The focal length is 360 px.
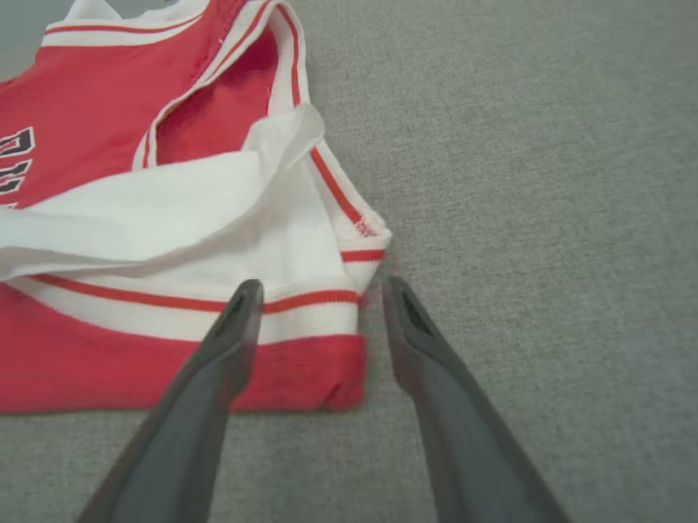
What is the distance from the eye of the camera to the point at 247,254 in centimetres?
11.5

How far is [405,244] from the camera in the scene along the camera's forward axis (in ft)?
0.415

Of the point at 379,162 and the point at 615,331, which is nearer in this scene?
the point at 615,331

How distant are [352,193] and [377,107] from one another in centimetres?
6.4

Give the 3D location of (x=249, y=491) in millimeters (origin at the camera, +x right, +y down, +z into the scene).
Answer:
(-27, 63, 94)

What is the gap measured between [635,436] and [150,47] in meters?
0.284

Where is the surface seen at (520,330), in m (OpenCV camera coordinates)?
(0.050, 0.020, 0.110)

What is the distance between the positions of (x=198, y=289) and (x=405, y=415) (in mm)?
73

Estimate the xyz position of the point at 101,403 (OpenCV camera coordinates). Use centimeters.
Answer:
(-8.1, 4.7, 10.8)

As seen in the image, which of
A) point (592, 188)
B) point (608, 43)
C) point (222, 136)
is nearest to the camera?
point (592, 188)

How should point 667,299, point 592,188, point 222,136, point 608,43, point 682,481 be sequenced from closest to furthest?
point 682,481
point 667,299
point 592,188
point 222,136
point 608,43

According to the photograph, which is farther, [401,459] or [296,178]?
[296,178]

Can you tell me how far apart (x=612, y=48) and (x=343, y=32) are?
135mm

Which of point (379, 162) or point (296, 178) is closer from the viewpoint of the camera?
point (296, 178)

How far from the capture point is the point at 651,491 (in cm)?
9.2

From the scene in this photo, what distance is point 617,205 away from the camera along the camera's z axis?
0.423 ft

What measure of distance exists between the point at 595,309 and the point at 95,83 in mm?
264

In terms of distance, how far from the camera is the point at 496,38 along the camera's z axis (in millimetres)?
188

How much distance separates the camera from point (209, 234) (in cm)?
11.4

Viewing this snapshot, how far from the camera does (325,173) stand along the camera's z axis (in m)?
0.125

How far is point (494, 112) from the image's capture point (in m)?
0.157

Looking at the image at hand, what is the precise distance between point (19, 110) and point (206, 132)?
0.137 metres

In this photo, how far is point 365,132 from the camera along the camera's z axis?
0.510 ft
